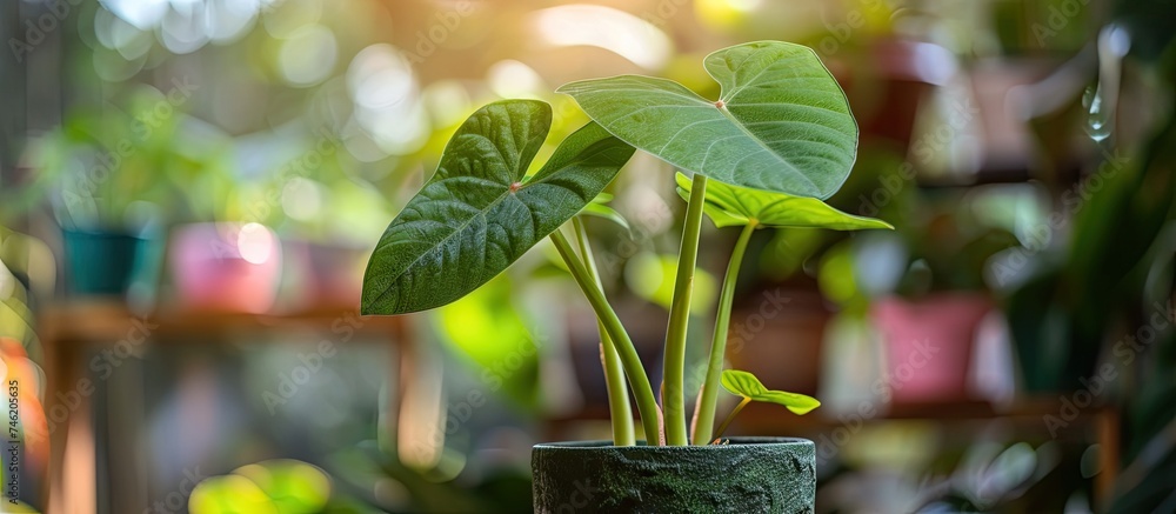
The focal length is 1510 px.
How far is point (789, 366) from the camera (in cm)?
170.8
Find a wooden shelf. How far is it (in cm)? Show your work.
Pixel: (186, 321)
Opposite edges: (41, 321), (401, 318)
Size in pixels = sqrt((401 - 41)^2 + (321 - 318)^2) = 360 px
Actual size: about 47.0 cm
Depth = focal length * actual size / size in pixels = 1510 * 47.0 / 360 = 197.1 cm
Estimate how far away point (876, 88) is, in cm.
172.9
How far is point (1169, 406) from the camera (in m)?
1.618
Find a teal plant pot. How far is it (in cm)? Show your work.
Pixel: (102, 261)
Opposite edges: (65, 262), (145, 259)
Size in pixels = sqrt((145 - 65)^2 + (262 - 259)^2) = 80 px
Actual size: about 10.3 cm
Depth = focal length * actual size / size in pixels = 1510 * 10.3 / 80 = 194.4 cm
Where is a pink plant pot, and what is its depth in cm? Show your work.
Pixel: (929, 345)
Opposite edges: (902, 402), (954, 293)
Size in pixels = sqrt((954 - 902)^2 + (402 - 293)^2) = 121 px
Actual size: about 13.9 cm
Depth = focal length * actual size / size in pixels = 1510 * 13.9 / 121 = 173.5 cm
